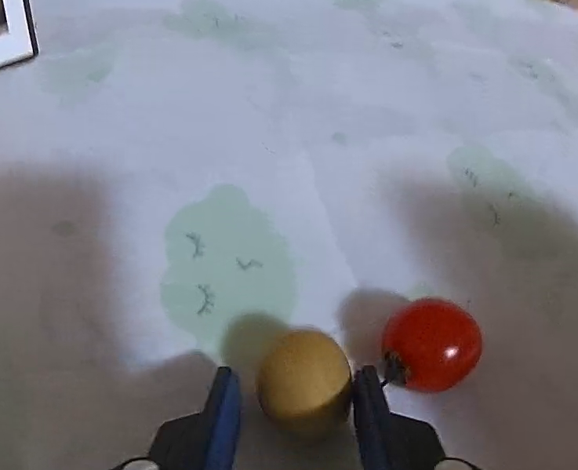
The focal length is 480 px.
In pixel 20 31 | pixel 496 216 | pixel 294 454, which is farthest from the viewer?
pixel 20 31

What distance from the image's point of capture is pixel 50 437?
11.2 cm

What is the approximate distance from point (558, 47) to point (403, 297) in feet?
1.085

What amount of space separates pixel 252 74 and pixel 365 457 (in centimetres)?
19.4

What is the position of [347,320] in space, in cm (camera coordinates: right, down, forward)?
(1.8, 2.7, 15.0)

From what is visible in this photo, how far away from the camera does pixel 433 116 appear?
9.20 inches

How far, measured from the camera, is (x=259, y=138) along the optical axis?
20.3 cm

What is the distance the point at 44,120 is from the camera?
19.8 centimetres

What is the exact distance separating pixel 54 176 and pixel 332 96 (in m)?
0.136

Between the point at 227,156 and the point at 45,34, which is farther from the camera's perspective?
the point at 45,34

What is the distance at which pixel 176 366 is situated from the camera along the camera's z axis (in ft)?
0.435

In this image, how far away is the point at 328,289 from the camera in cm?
15.7

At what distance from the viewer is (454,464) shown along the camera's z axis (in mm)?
77

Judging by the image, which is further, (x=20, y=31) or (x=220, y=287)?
(x=20, y=31)

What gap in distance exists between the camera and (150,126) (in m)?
0.201

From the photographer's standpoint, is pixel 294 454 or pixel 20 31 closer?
pixel 294 454

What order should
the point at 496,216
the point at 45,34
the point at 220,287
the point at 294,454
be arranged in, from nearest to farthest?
the point at 294,454 → the point at 220,287 → the point at 496,216 → the point at 45,34

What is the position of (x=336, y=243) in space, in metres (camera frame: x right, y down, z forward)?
(0.017, 0.003, 0.171)

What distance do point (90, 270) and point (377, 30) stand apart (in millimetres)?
240

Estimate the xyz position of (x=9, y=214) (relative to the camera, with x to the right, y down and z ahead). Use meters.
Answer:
(-0.105, -0.009, 0.160)

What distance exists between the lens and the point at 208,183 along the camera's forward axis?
0.182 m

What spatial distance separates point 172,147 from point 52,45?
0.126 metres
